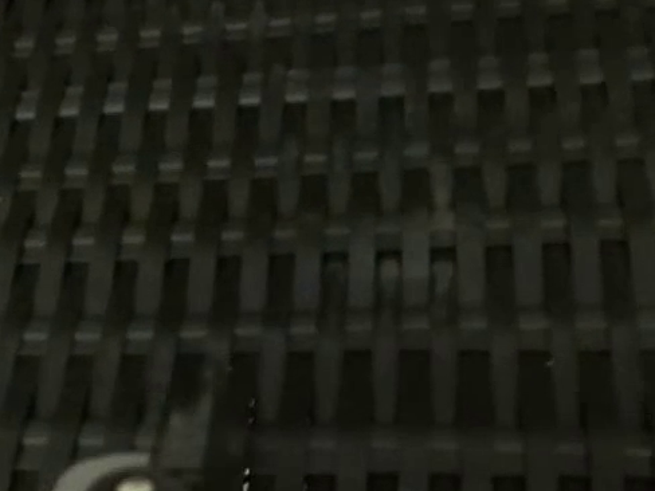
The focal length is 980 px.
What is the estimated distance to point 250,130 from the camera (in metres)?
0.256

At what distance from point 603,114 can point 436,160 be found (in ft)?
0.138

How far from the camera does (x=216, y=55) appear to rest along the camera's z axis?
27.4 centimetres

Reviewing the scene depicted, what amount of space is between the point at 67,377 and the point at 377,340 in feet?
0.227

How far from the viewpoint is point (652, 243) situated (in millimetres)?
219

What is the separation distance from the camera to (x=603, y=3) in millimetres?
268

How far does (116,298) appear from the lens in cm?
22.9

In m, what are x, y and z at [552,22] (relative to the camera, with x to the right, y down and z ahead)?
(0.059, -0.059, 0.266)

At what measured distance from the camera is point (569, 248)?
0.724 ft

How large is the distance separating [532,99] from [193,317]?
0.101m

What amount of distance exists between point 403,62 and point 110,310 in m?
0.102

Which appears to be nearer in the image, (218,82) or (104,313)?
(104,313)

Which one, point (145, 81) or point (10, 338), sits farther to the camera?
point (145, 81)

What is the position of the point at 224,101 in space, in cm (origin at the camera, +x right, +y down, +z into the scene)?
(-2.7, -3.8, 26.3)

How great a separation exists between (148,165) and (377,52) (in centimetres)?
6.8

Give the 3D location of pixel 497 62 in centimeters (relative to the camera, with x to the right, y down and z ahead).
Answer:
(4.4, -4.7, 25.9)

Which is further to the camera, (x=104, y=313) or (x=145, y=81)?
(x=145, y=81)

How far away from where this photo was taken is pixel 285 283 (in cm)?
22.5

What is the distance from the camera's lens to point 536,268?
0.218 metres

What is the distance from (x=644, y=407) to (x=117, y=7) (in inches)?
7.41

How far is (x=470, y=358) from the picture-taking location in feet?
0.679
